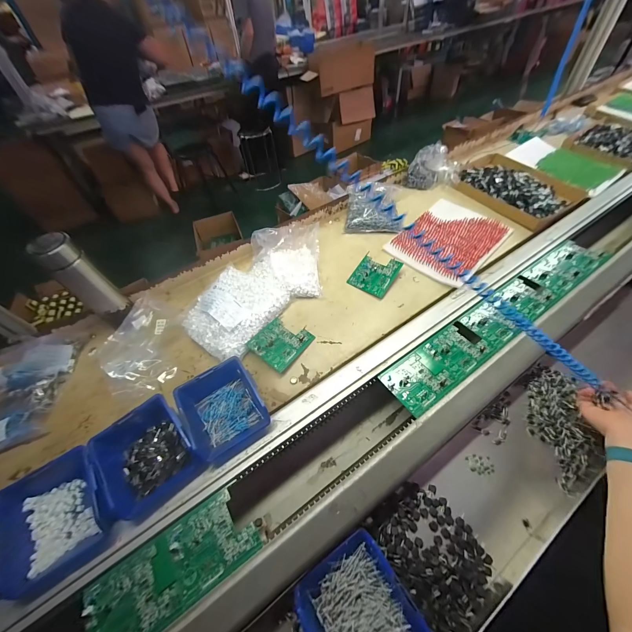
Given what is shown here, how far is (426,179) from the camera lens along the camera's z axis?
82.7 cm

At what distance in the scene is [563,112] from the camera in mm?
1098

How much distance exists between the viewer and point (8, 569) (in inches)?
13.85

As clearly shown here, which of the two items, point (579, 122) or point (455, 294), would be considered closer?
point (455, 294)

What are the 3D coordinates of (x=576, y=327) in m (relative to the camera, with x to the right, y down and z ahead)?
(0.517, 0.024, 0.537)

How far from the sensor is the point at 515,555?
1.226ft

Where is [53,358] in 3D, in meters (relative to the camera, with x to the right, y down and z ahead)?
(-0.515, 0.083, 0.531)

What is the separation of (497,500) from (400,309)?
1.190ft

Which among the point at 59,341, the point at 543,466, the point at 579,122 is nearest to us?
the point at 543,466

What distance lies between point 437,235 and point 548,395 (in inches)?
17.15

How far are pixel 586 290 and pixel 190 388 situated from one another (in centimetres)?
81.1

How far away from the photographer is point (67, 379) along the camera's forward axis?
1.711ft

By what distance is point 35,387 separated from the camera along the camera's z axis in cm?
49.5

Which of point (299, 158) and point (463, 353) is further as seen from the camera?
point (299, 158)

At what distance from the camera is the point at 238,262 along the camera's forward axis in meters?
0.674

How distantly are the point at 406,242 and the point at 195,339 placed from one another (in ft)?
1.836

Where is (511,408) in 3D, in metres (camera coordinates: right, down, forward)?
(0.353, 0.167, 0.489)

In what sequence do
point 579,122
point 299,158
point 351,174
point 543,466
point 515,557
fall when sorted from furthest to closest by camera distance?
point 299,158 → point 351,174 → point 579,122 → point 543,466 → point 515,557

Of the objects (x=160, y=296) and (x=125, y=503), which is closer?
(x=125, y=503)

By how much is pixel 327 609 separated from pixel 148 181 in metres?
2.092

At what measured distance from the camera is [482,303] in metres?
0.575

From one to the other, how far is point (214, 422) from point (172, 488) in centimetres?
10.4

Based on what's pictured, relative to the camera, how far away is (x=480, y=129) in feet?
6.327
